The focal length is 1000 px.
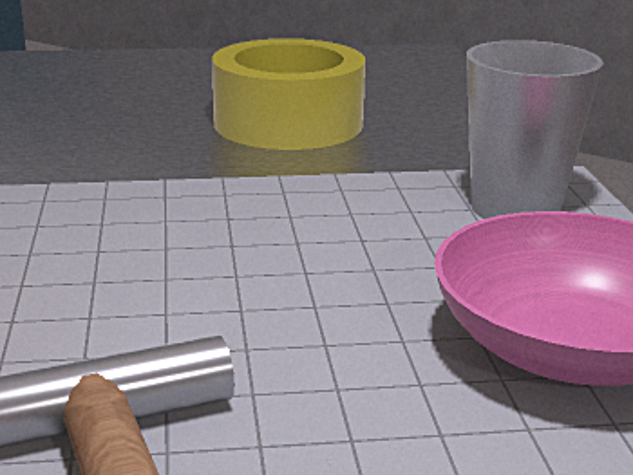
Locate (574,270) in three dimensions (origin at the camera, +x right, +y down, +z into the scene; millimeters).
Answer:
(126, 16, 493)

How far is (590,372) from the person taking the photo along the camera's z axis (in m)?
0.391

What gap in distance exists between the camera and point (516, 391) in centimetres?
42.0

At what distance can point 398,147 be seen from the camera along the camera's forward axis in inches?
26.98

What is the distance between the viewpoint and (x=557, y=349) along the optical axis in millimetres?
386

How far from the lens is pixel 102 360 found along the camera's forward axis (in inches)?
15.21

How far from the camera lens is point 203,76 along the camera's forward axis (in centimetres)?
82.7

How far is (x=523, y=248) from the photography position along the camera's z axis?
49.4 centimetres

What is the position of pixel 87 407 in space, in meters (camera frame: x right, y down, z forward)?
(-0.083, 0.062, 0.361)

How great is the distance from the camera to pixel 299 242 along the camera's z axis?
0.546 meters

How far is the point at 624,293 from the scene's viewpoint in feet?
1.576

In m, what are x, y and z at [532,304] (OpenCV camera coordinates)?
(0.103, 0.032, 0.480)
